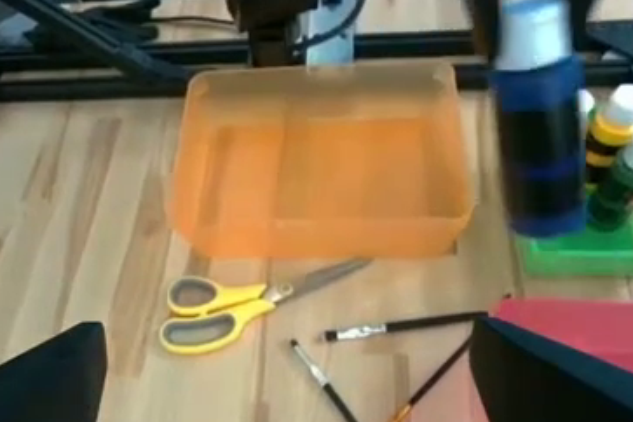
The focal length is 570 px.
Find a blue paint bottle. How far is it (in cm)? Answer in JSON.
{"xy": [536, 68], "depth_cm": 22.0}
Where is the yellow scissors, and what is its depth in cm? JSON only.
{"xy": [213, 309], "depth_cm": 49.8}
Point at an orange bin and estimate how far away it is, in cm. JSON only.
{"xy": [323, 168], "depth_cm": 57.1}
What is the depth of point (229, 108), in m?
0.60
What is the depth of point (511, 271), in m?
0.48
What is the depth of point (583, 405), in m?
0.08
